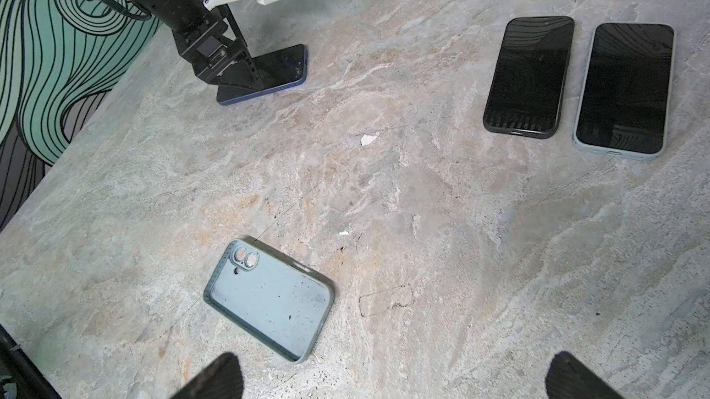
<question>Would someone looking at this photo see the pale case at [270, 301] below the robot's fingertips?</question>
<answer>no</answer>
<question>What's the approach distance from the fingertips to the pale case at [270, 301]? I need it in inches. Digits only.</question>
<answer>7.4</answer>
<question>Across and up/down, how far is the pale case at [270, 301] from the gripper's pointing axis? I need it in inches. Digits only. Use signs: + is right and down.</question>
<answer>(-5.0, 6.2)</answer>
